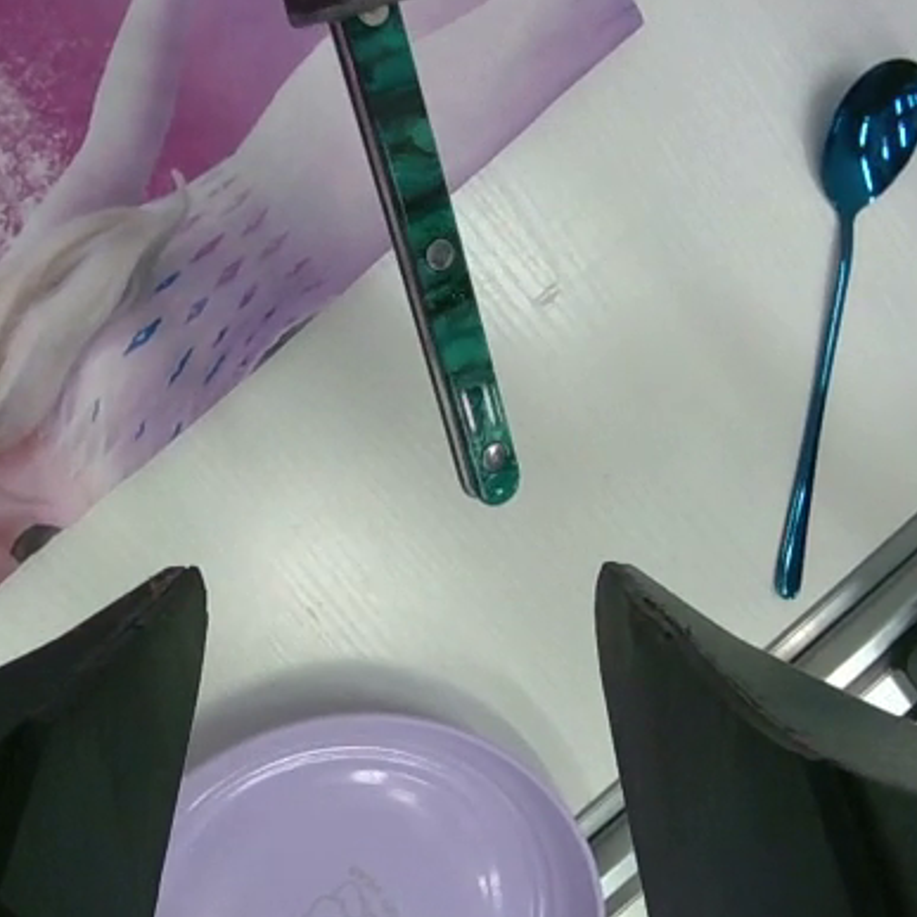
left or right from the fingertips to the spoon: Right
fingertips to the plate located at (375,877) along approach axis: 1.2 inches
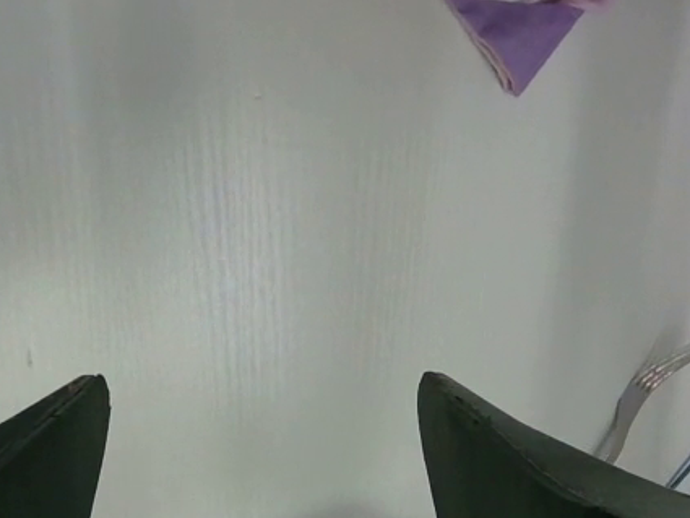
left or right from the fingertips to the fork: Right
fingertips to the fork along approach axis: 6.4 inches
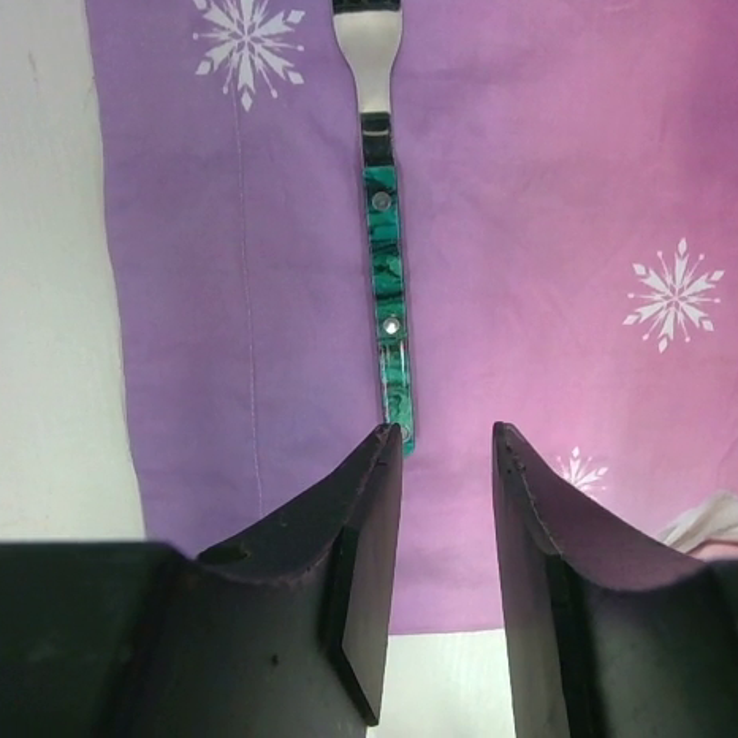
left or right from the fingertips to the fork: Left
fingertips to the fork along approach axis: 5.6 inches
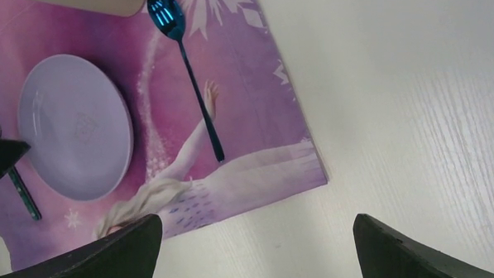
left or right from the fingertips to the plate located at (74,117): Left
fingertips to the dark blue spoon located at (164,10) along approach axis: 11.6 inches
